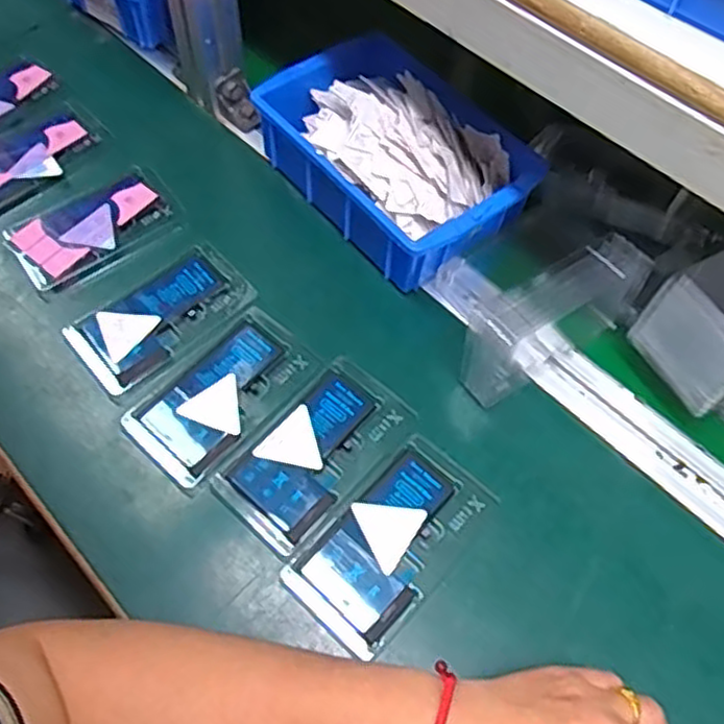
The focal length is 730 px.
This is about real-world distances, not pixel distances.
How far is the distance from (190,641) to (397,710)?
0.112m

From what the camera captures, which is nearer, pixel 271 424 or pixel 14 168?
pixel 271 424

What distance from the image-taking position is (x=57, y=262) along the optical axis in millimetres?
544

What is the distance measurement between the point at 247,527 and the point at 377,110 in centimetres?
31.4

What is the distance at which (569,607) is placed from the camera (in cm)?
44.7

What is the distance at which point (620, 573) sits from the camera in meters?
0.460

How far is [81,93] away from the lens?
630mm

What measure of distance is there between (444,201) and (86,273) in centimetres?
27.6

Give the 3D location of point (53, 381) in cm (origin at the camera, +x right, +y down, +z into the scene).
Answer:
(-21.5, 1.3, 50.3)

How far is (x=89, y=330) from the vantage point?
52.0cm

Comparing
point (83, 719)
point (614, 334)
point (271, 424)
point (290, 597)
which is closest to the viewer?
point (83, 719)

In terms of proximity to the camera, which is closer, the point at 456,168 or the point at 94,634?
the point at 94,634

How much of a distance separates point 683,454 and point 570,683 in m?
0.196

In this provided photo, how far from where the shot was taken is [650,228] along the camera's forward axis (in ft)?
1.789

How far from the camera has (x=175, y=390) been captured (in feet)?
1.626

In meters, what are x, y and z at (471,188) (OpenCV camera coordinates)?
(0.079, -0.127, 0.535)

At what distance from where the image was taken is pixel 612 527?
47.6 centimetres

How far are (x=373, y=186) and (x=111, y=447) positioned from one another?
0.254 meters

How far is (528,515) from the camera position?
18.56 inches

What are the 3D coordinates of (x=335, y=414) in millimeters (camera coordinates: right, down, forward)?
(-18, 35, 494)

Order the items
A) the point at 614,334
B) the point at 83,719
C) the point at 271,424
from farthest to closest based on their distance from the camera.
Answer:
the point at 614,334 → the point at 271,424 → the point at 83,719

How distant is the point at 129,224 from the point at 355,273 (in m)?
0.181
